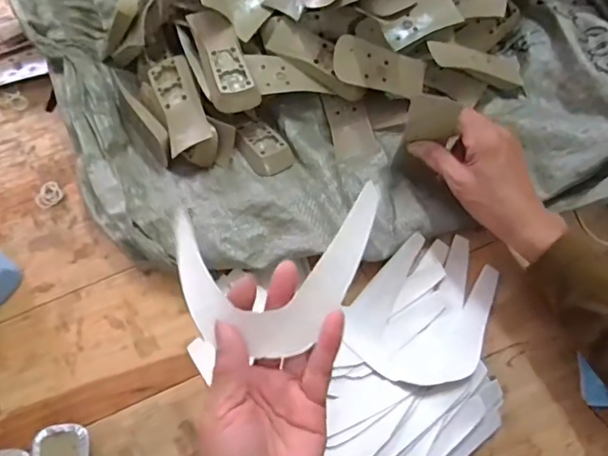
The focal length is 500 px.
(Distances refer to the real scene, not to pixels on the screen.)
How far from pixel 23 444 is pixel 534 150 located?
0.532 m

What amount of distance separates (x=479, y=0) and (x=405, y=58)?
4.36 inches

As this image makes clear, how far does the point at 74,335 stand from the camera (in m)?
0.459

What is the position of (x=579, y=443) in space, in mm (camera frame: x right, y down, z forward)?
(238, 186, 426)

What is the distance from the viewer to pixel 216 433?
0.887 ft

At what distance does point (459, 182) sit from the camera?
1.404 feet

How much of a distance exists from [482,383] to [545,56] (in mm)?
341

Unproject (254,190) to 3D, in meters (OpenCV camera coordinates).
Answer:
(-0.046, -0.035, 0.463)

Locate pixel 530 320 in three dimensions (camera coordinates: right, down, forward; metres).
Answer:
(0.209, 0.085, 0.457)

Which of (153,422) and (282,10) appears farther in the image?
(282,10)

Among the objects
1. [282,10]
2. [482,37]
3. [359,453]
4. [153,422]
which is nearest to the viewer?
[359,453]

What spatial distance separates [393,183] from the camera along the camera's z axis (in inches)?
19.30

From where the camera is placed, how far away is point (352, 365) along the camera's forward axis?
430mm

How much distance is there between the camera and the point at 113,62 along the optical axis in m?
0.542

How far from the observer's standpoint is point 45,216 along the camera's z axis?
49.6 centimetres

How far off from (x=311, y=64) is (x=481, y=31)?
200mm

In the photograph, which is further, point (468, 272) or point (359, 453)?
point (468, 272)

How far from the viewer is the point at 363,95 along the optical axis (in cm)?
49.7

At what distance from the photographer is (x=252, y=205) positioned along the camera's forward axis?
1.493 ft

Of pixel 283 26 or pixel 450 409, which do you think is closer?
pixel 450 409

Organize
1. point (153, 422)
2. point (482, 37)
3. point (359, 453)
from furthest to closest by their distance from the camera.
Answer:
point (482, 37) → point (153, 422) → point (359, 453)

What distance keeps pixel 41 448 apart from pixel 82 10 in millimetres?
434

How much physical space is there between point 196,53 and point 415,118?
0.710ft
